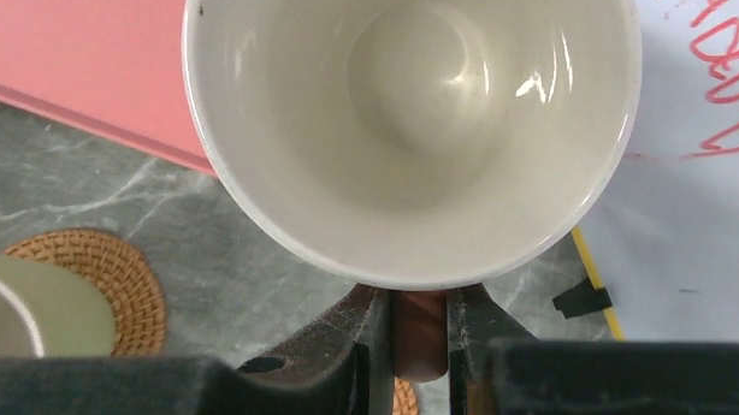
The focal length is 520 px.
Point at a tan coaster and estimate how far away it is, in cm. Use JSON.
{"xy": [106, 260], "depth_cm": 28.2}
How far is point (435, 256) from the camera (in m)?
0.107
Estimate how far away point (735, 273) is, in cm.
28.0
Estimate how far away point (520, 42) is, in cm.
12.6
